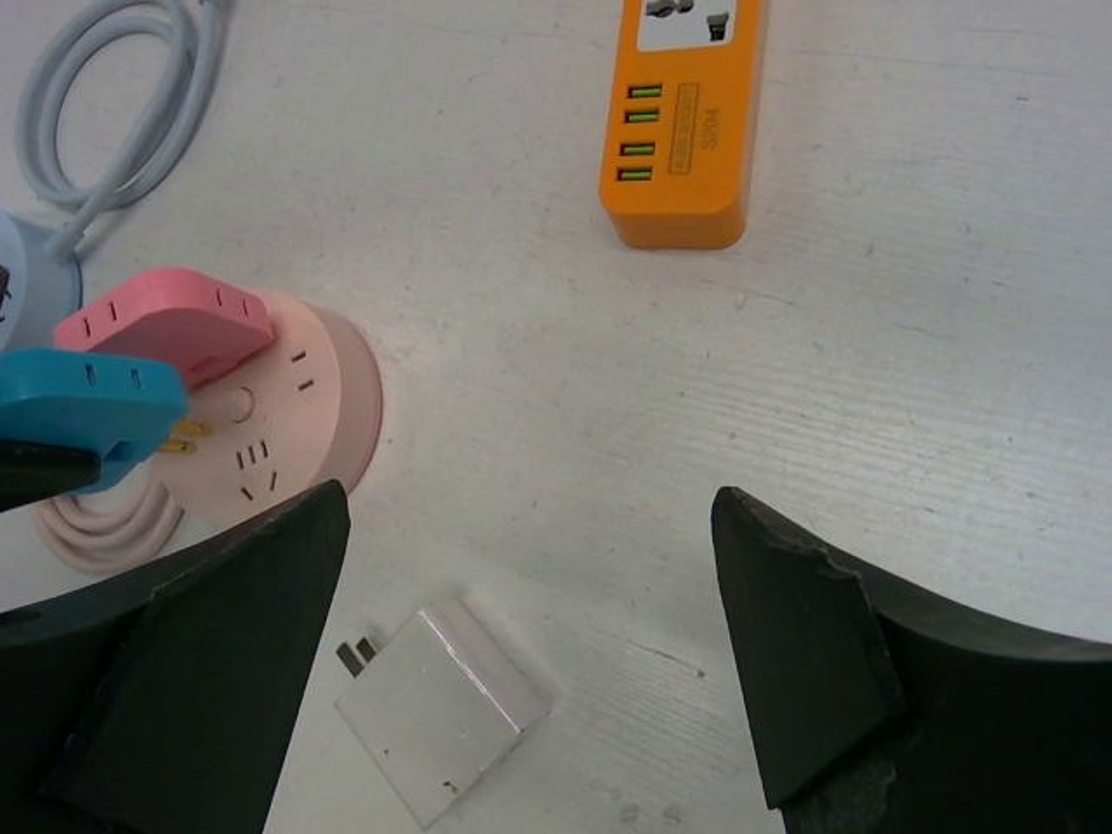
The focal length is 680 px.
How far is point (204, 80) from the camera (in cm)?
34.5
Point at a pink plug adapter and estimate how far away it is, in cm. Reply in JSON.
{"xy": [179, 317], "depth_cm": 23.3}
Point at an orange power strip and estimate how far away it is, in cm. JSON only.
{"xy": [678, 157], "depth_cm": 23.2}
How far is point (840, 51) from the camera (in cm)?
24.9
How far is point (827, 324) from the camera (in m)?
0.237
